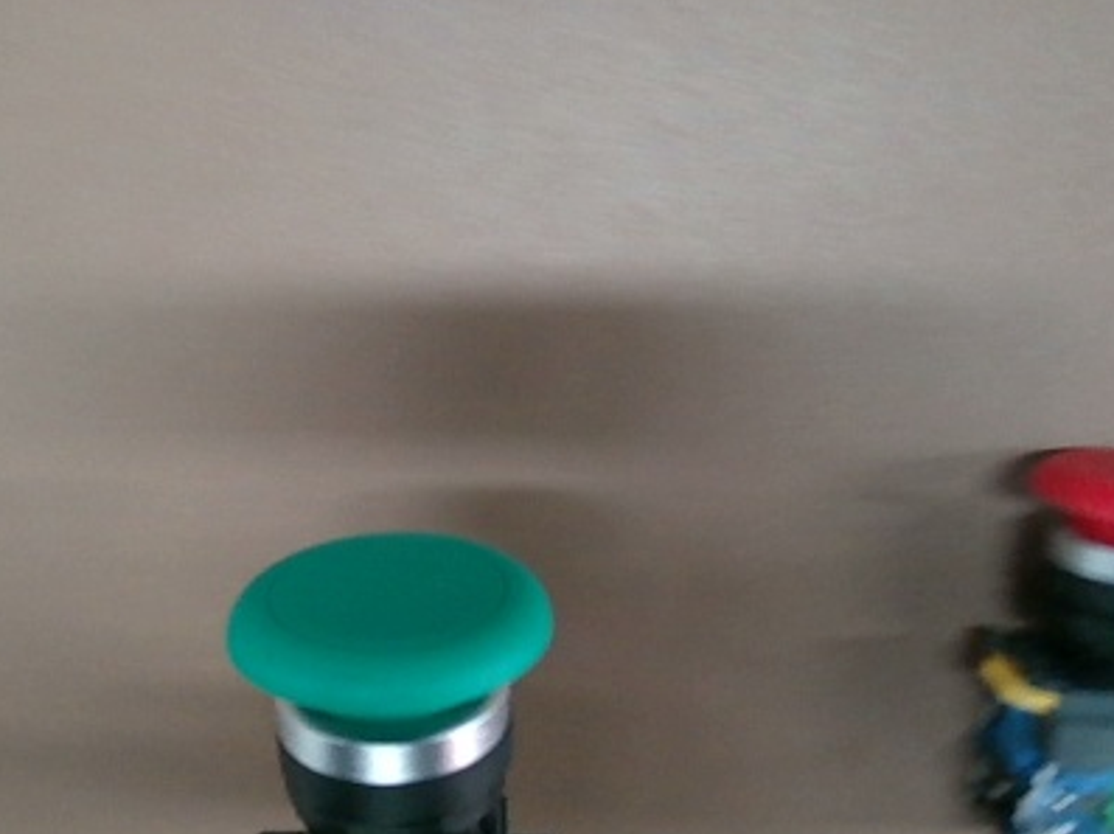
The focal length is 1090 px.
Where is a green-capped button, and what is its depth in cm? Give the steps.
Position in the image: (399, 630)
Opposite edges: (228, 636), (551, 636)
Apparent size = 551 - 228 = 323 px
True size ~ 3.8 cm
Distance = focal length * true size / apparent size = 1090 * 3.8 / 323 = 12.8 cm
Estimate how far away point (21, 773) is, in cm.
24.7
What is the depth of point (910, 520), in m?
0.21
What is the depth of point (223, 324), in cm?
21.9
